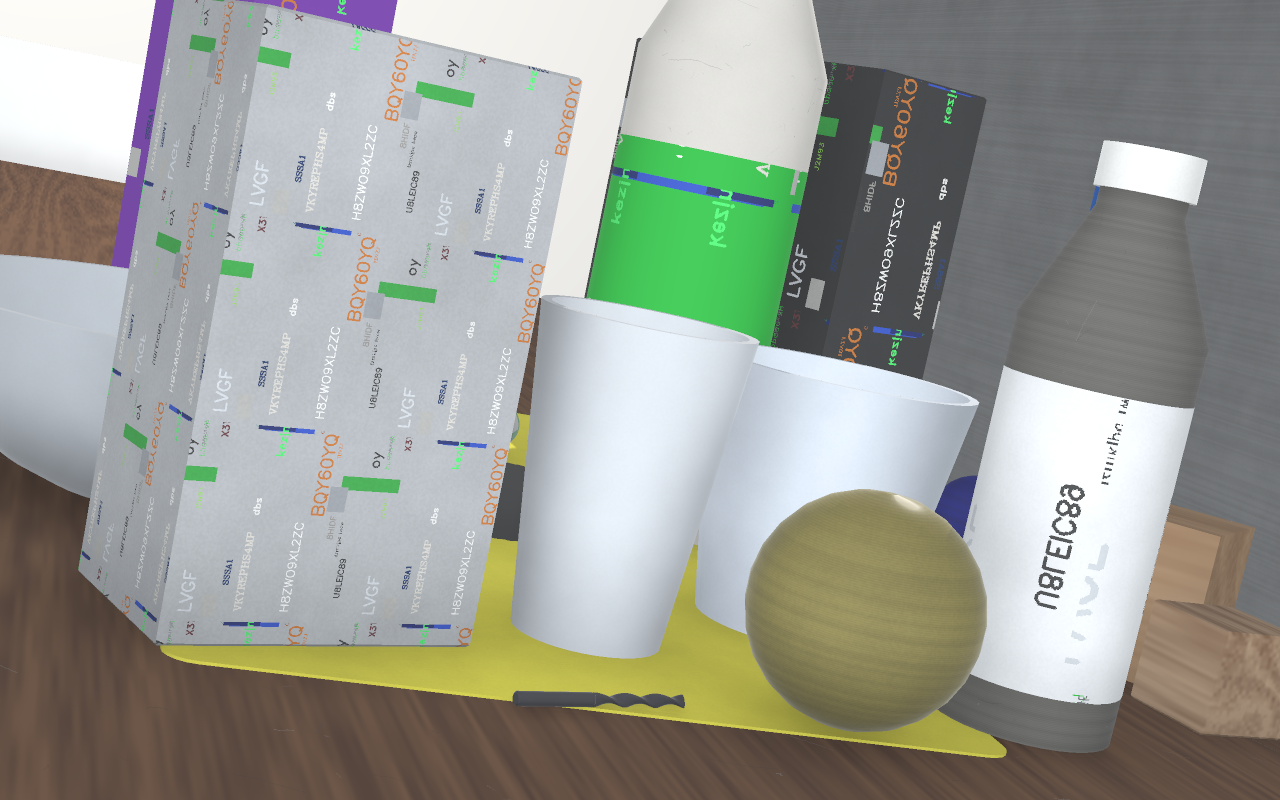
The bottle near (1086, 459) has a depth from the camera of 20 in.
In this photo, of the block near (1211, 670) and the ball near (865, 610), the one closer to the camera is the ball.
The distance of the block near (1211, 670) from the ball near (865, 610) is about 7 in.
